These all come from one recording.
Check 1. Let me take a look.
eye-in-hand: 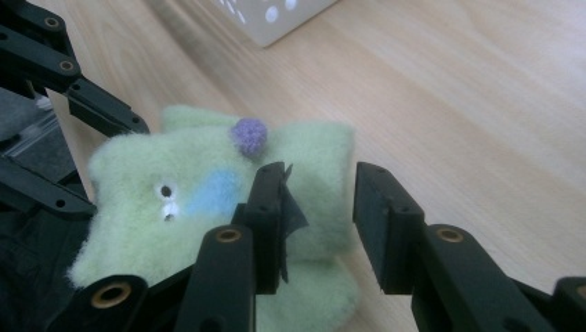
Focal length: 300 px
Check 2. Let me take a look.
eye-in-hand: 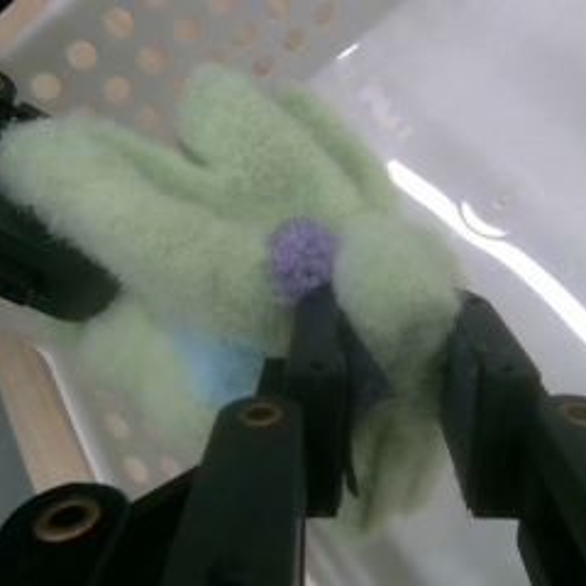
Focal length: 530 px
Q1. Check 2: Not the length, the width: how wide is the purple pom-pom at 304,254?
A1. I'd put it at 1.3 centimeters.

